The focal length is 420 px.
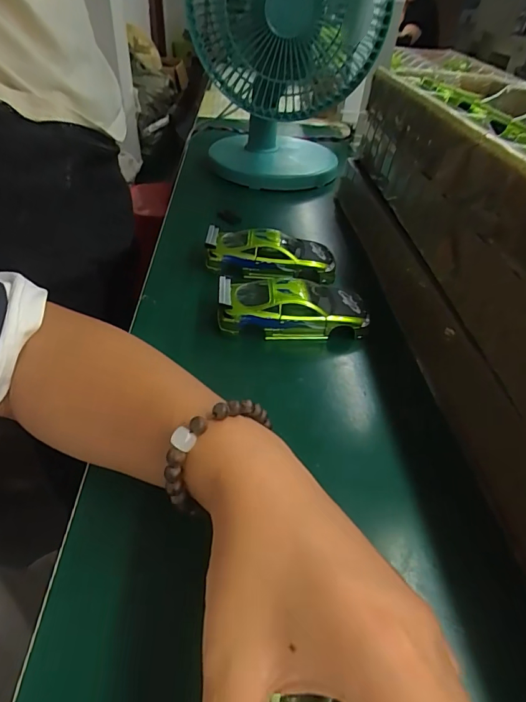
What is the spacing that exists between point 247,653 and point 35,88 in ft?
1.459

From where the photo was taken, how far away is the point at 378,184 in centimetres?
45.6

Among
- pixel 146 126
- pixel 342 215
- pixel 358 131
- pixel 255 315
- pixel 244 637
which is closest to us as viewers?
pixel 244 637

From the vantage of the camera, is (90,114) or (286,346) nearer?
(286,346)

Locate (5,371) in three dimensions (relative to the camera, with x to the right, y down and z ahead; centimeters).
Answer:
(-14.4, 1.1, 23.5)

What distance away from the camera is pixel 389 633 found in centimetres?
12.4

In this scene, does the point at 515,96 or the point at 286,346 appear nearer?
the point at 286,346

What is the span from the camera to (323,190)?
1.947 ft

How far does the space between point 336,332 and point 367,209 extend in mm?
209

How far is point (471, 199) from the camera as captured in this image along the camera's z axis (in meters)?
0.277

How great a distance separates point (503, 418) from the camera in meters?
0.238

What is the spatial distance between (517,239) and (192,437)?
20.5 cm

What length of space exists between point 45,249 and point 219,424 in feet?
0.988

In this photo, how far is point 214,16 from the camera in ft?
1.742

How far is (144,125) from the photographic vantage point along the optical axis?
250.6 centimetres

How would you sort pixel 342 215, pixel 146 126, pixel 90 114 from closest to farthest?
pixel 90 114 → pixel 342 215 → pixel 146 126

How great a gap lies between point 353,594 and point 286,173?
0.542 metres

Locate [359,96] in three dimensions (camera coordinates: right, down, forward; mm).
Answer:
(154, -406, 670)

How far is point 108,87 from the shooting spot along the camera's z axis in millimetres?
449

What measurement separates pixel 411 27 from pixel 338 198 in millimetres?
1590

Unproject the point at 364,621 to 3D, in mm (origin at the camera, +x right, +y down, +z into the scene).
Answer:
(30, 81, 126)

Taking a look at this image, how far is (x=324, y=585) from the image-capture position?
0.133m

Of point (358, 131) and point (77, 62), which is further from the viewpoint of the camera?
point (358, 131)
